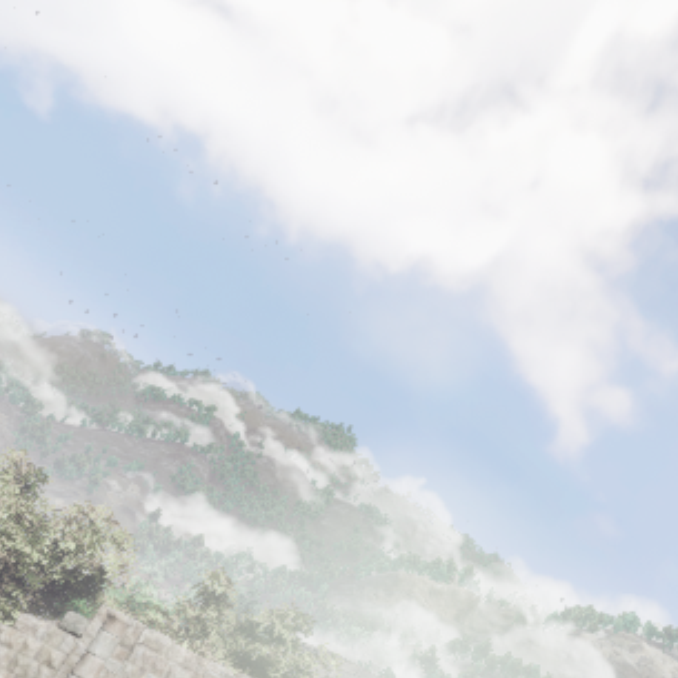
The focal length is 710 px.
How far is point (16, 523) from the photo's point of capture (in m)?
24.3

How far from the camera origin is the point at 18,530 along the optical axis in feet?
77.7

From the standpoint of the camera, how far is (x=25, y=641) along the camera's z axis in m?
19.1

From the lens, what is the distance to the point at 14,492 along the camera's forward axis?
85.9 ft

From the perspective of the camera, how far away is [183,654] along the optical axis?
18962 mm

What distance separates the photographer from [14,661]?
18.9 meters

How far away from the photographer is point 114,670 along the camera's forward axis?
60.8 feet
